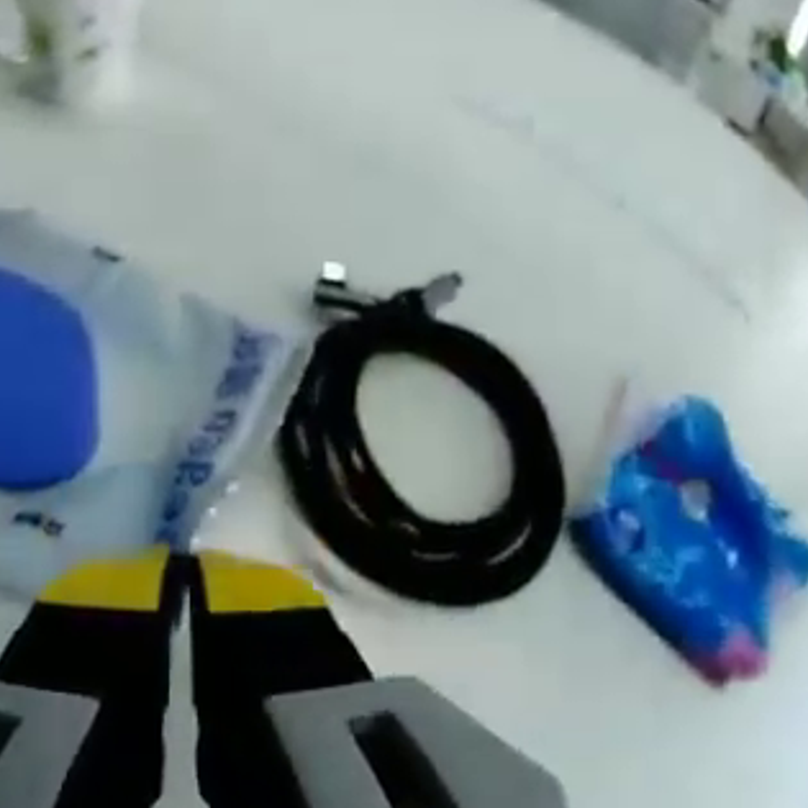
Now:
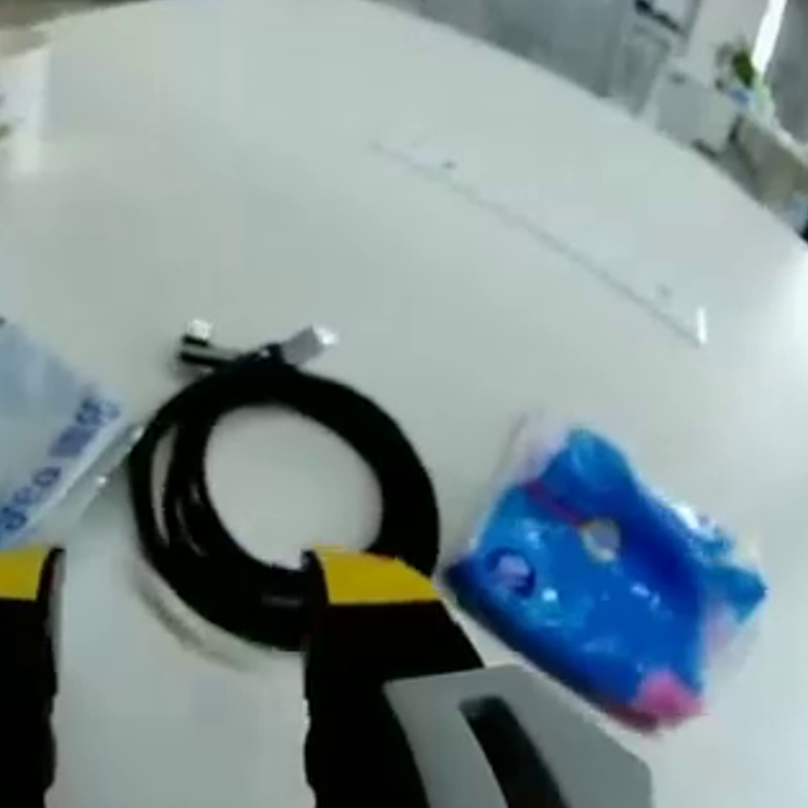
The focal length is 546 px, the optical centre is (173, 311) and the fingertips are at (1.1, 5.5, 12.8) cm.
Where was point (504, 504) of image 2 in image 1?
[623, 461]
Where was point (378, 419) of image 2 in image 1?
[510, 372]
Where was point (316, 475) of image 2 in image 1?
[455, 428]
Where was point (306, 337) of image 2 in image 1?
[442, 283]
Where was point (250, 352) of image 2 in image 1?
[389, 298]
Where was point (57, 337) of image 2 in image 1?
[182, 270]
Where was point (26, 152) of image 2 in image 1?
[114, 78]
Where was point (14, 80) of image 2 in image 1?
[103, 1]
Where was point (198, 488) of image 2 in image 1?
[354, 438]
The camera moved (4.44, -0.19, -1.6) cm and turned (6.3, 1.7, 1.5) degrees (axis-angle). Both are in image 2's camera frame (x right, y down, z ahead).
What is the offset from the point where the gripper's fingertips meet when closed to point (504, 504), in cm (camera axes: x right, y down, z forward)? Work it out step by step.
Match in image 1: (623, 461)
Lens distortion: too large to triangulate
Depth ≈ 15.5 cm
Right of the camera ≈ 11.4 cm
Down from the camera ≈ 6.7 cm
From the fingertips = (right, down, depth) - fingertips = (11.4, 6.7, 15.5) - (1.1, 5.5, 12.8) = (10.3, 1.2, 2.7) cm
Between the fingers? no
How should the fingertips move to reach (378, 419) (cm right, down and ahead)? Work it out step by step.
Match in image 1: (510, 372)
Lens distortion: too large to triangulate
Depth ≈ 19.1 cm
Right of the camera ≈ 7.7 cm
Down from the camera ≈ 4.0 cm
From the fingertips = (right, down, depth) - fingertips = (7.7, 4.0, 19.1) - (1.1, 5.5, 12.8) = (6.6, -1.5, 6.3) cm
Between the fingers? no
